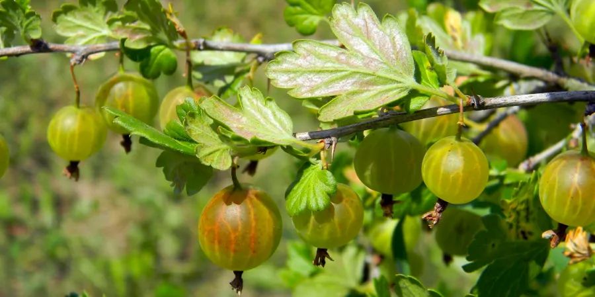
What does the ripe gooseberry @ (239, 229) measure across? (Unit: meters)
0.018 m

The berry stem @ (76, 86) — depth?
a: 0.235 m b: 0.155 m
a

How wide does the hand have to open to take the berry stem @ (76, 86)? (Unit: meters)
0.001 m

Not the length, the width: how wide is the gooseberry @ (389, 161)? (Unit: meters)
0.015 m

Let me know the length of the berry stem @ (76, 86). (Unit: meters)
0.012 m

